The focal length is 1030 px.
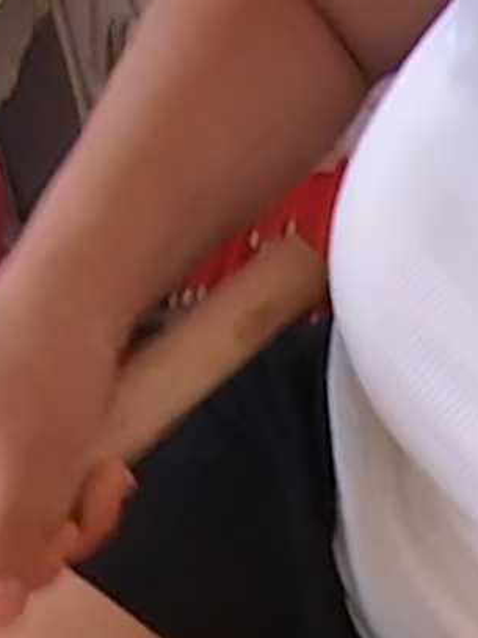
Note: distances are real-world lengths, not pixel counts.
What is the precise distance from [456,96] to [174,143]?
0.120 meters

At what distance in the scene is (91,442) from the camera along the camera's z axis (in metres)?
0.337

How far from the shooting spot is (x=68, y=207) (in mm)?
368

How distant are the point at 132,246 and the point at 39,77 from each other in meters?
0.483

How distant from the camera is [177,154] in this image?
1.287 feet

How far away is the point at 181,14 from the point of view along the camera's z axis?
0.427m

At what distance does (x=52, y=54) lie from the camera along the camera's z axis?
2.661ft

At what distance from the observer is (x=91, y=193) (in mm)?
374

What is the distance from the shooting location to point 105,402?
1.107ft

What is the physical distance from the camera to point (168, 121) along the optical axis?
1.308 ft

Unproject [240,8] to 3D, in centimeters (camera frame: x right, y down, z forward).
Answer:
(0.0, -11.8, 42.2)

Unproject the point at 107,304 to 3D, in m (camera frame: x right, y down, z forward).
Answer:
(-0.044, -0.004, 0.346)

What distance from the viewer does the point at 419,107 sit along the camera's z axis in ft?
1.096

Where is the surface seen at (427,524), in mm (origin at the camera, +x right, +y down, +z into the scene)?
(69, 75, 373)

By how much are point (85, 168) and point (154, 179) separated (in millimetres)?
25
